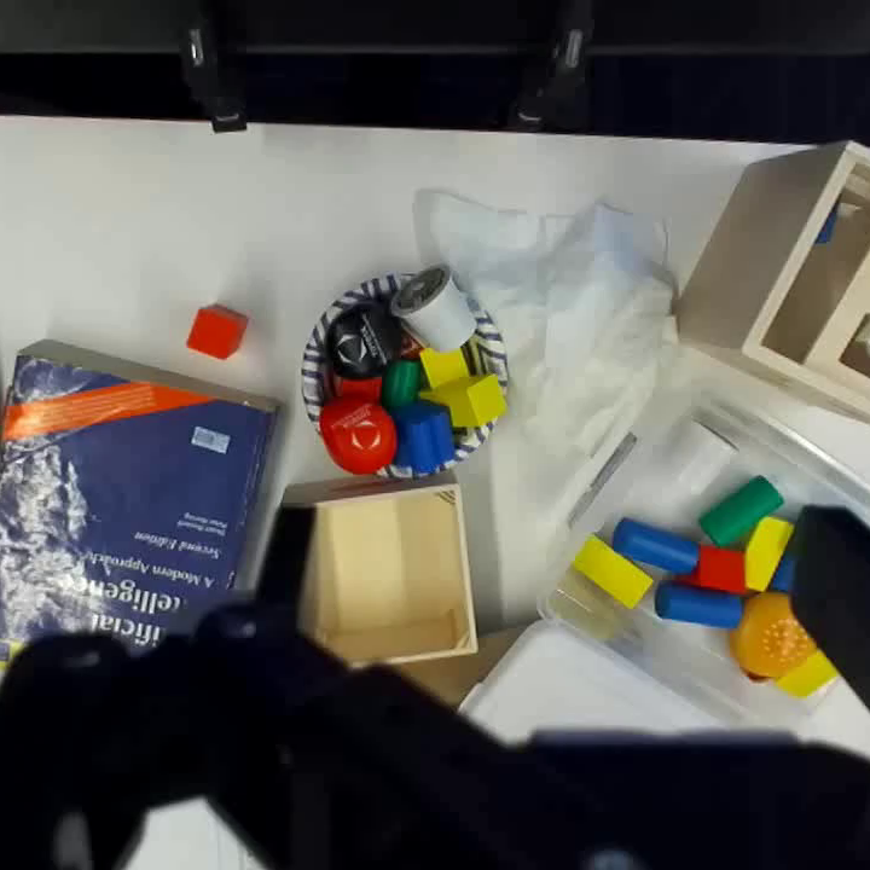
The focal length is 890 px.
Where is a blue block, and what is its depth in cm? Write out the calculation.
Pixel: (648, 545)
Edges: (613, 534), (697, 561)
Size in pixels = sqrt((697 - 613)^2 + (561 - 534)^2) = 88 px
Real size ≈ 6.7 cm
Distance from the camera = focal length * real size / size in pixels = 890 * 6.7 / 88 = 67.8 cm
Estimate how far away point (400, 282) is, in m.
0.632
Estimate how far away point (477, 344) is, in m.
0.652
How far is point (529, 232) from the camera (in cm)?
65.8
